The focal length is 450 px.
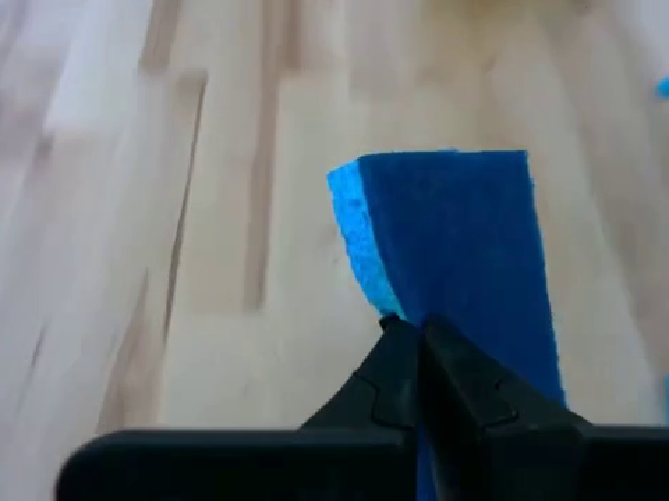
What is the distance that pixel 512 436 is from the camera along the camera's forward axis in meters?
0.052

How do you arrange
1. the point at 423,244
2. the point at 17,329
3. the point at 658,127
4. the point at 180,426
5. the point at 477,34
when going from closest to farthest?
the point at 423,244
the point at 180,426
the point at 17,329
the point at 658,127
the point at 477,34

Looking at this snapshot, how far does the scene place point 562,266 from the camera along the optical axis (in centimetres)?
21.8

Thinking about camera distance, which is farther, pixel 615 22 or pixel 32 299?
pixel 615 22

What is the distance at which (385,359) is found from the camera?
0.261 feet

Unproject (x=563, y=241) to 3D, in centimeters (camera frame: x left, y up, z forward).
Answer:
(-11.9, 0.5, 22.4)

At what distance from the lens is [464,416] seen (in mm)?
64

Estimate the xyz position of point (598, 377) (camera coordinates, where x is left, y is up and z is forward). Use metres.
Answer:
(-0.120, -0.058, 0.193)

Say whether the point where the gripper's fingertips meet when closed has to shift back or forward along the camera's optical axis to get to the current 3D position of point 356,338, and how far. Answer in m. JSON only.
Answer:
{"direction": "forward", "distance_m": 0.099}

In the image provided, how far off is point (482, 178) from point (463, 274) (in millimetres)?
29

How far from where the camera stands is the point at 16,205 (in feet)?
0.809

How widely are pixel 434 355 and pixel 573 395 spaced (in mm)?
146

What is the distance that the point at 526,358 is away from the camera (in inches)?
4.60

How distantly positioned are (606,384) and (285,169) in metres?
0.192

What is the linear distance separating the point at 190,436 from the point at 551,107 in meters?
0.291

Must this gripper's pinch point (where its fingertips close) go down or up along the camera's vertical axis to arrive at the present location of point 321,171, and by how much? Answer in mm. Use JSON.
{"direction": "up", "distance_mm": 63}

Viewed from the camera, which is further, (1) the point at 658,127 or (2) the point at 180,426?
(1) the point at 658,127

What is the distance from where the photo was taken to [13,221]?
0.793 ft

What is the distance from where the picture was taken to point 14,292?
22.3 cm

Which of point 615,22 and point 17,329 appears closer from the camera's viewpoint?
point 17,329

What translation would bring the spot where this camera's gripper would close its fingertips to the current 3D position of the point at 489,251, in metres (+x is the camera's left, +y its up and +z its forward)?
(-0.021, 0.020, 0.009)

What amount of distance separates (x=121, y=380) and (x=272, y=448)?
19.3cm

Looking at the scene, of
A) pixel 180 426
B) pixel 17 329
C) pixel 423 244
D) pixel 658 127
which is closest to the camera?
pixel 423 244

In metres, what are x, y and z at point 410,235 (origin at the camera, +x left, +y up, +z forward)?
(-0.018, 0.003, 0.105)

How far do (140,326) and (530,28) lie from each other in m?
0.305

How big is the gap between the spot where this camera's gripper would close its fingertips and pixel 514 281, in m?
0.034

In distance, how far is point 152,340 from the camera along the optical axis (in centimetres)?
21.0
